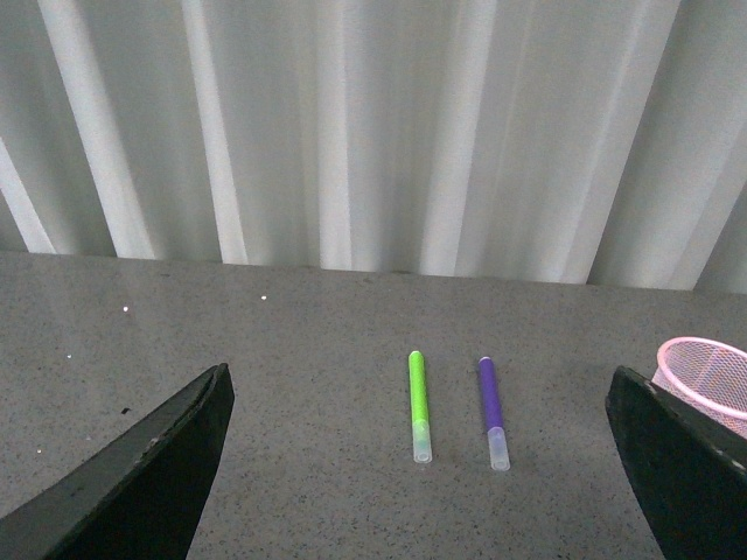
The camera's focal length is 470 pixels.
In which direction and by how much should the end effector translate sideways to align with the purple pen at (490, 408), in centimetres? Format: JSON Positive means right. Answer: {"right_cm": 10.5}
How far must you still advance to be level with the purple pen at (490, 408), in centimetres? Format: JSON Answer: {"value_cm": 25.2}
